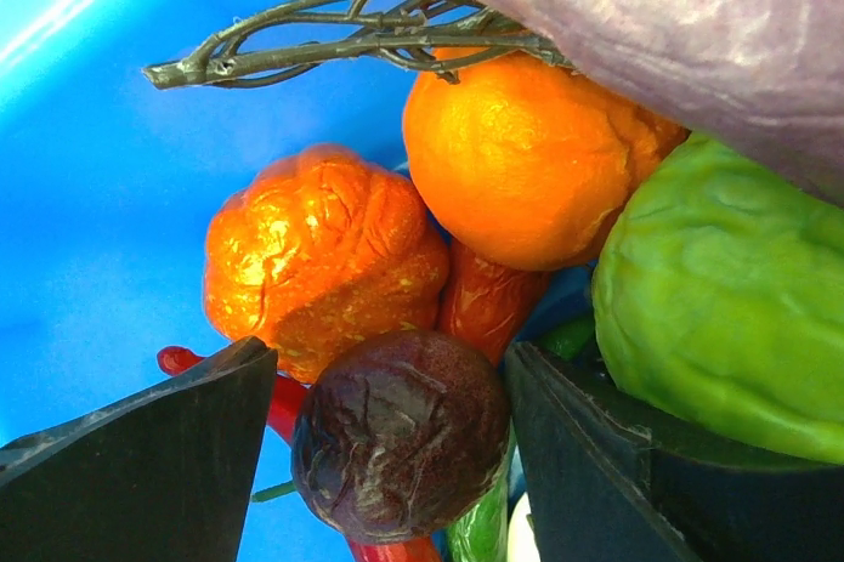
Looking through the camera, the dark purple round fruit near <401, 430> is about twelve centimetres away.
The axial distance from the jaws to the orange round fruit near <530, 159> is one centimetre.
Measured from the fingertips, the bin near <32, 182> is ten centimetres away.
Compared with the fingertips, the orange round fruit near <530, 159> sits off to the side by three centimetres right.
